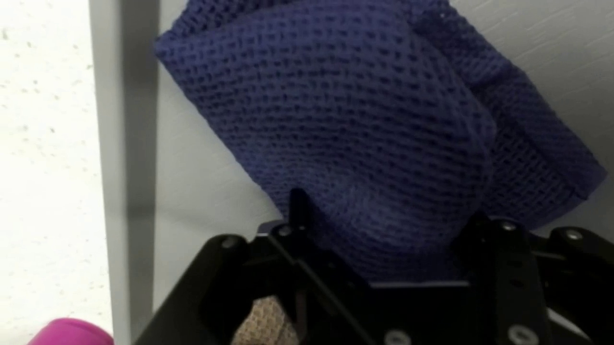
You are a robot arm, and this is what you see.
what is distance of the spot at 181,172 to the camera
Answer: 18.3cm.
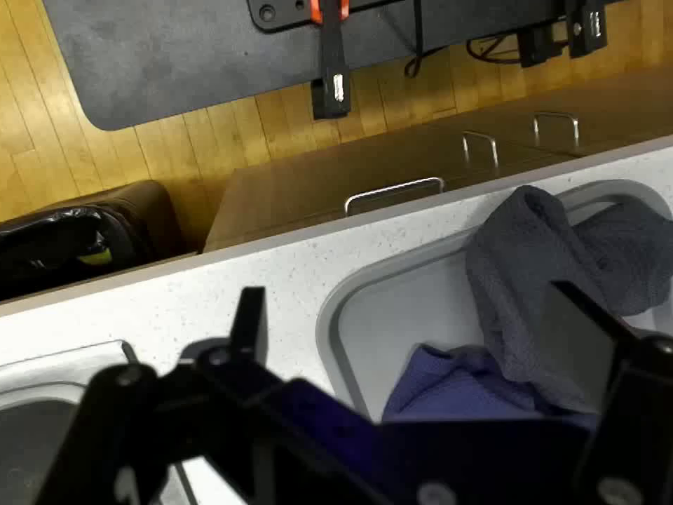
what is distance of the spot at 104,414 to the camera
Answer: 9.3cm.
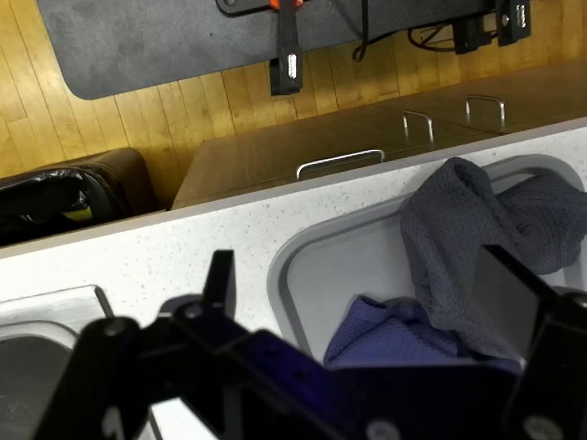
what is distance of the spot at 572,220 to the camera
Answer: 39.5cm.
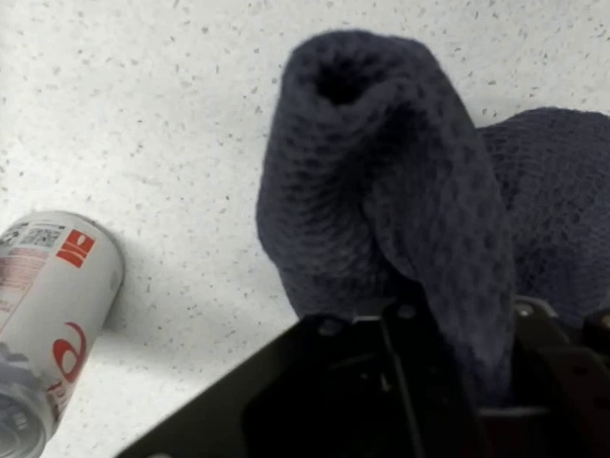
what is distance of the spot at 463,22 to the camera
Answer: 22.9cm.
